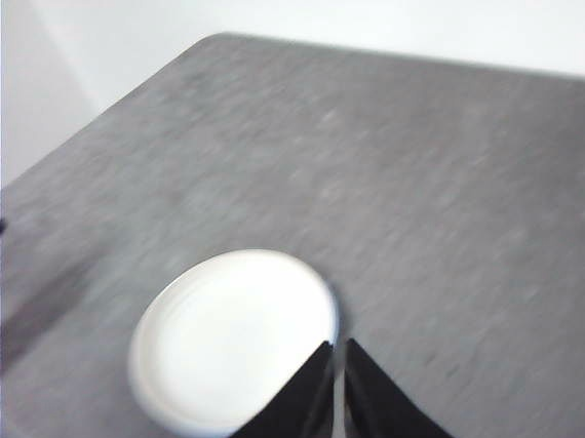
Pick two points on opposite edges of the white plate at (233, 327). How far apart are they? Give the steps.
True span ≈ 22.6 cm
Edges: (145, 411), (305, 263)
Apparent span = sqrt((305 - 145)^2 + (411 - 263)^2) = 218 px
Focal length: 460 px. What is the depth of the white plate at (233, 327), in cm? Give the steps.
Distance = focal length * true span / apparent span = 460 * 22.6 / 218 = 47.7 cm
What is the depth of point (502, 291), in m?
0.491
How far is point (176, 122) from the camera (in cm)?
80.8
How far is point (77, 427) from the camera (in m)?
0.467
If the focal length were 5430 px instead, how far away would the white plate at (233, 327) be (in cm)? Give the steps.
Distance = focal length * true span / apparent span = 5430 * 22.6 / 218 = 562.9 cm
